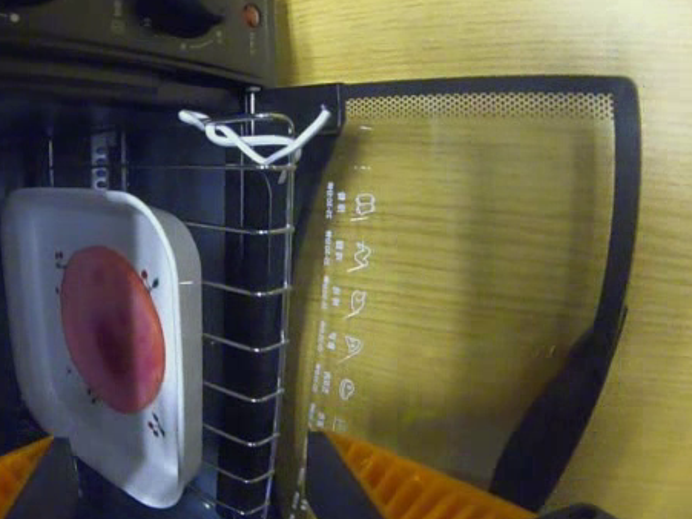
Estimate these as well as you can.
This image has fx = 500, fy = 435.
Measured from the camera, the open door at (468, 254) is 20.1 centimetres away.
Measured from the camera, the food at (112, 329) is 19.6 centimetres away.
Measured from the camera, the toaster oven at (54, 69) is 11.8 centimetres away.
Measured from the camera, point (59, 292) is 21.9 centimetres away.
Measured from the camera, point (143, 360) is 18.6 centimetres away.
